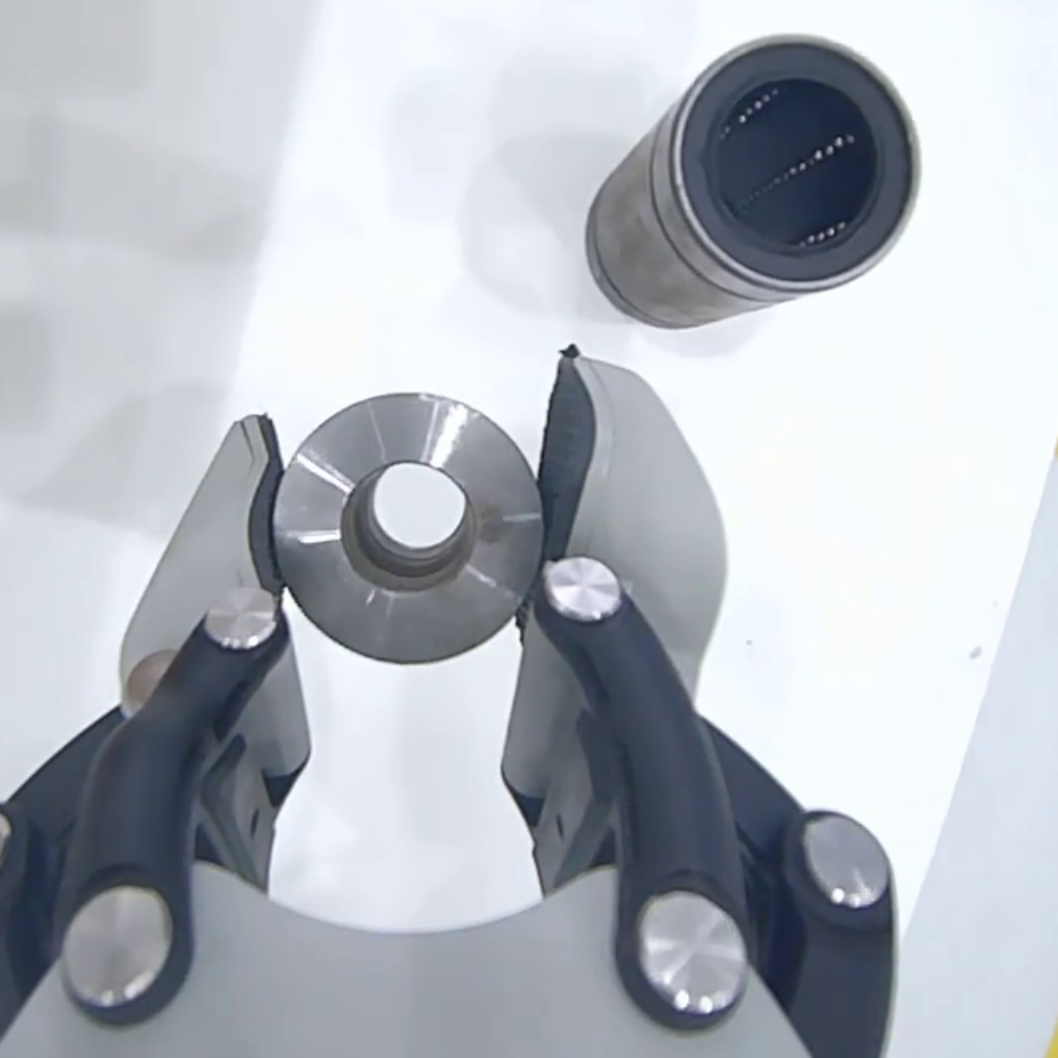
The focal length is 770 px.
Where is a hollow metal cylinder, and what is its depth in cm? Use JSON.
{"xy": [773, 186], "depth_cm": 19.0}
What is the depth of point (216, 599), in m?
0.093
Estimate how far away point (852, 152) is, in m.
0.156
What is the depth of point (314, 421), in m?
0.218
